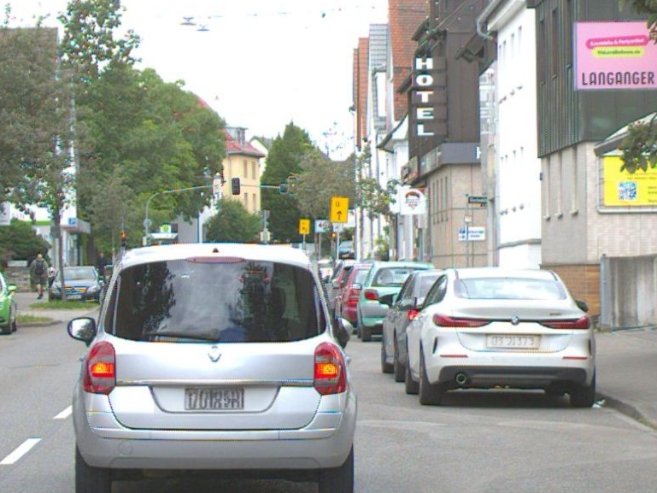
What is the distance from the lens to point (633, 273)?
51632 millimetres

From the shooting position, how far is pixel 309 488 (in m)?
17.1

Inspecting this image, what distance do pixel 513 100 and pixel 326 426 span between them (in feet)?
196

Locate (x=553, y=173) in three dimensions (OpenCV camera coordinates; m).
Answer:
(5.07, -1.64, 66.20)

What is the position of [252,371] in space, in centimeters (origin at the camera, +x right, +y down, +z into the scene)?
(-42, 69, 1635)

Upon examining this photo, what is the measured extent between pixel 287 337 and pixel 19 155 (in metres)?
56.4

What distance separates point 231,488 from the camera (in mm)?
17071

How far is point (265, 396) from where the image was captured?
16352 millimetres

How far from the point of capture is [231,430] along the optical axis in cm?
1631

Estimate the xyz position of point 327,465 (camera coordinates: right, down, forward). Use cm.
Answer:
(0, 121, 1635)

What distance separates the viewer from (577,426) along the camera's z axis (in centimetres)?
2743

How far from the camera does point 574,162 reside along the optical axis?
61645 mm

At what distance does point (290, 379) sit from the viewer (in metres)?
16.4

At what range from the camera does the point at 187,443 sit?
53.5 ft
